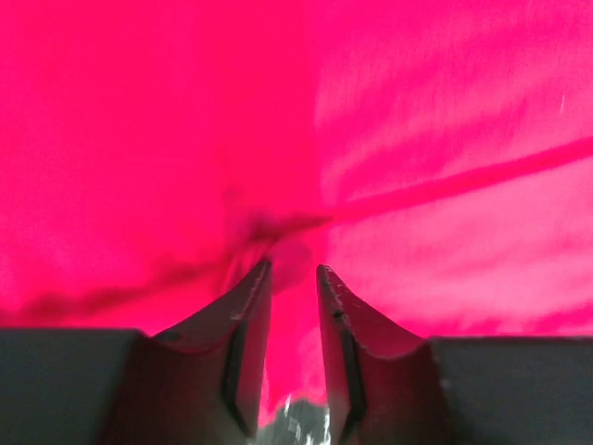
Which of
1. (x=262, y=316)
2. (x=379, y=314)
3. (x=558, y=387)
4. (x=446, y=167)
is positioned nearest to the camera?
(x=558, y=387)

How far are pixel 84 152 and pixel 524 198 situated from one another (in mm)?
173

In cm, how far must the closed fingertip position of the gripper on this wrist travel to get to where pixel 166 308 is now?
5.8

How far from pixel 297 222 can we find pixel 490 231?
0.285 feet

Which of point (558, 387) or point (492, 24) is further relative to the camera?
point (492, 24)

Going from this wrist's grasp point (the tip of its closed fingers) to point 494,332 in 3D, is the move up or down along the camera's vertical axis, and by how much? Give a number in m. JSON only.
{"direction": "down", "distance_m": 0.036}

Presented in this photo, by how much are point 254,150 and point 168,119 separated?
0.100 feet

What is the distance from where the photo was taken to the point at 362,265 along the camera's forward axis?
0.158 metres

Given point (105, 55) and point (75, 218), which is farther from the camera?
point (75, 218)

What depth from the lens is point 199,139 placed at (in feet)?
0.408

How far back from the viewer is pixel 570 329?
191 mm

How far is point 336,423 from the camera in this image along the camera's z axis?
0.075 meters

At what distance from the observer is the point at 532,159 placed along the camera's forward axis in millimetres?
145

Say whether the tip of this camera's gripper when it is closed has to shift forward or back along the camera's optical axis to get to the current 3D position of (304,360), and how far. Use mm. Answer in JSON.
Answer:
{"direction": "forward", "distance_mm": 34}

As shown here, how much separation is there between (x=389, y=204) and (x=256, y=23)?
8.0 centimetres

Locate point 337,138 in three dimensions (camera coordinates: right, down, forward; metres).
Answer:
(0.014, -0.031, 0.130)

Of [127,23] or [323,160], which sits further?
[323,160]

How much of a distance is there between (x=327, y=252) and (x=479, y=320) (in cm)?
9.3

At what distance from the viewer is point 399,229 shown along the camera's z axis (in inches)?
5.93

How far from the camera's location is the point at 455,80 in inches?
5.03

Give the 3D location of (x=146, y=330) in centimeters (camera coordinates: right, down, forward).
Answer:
(-6.7, 4.7, 16.0)

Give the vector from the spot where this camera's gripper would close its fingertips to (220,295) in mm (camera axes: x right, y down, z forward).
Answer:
(-32, 11, 7)

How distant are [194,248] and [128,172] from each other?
0.038 m

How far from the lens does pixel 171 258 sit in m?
0.145

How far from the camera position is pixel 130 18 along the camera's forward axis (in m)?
0.108

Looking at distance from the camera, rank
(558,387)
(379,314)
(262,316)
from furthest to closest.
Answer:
(262,316)
(379,314)
(558,387)

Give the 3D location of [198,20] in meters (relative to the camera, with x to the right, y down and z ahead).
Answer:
(-0.031, -0.064, 0.111)
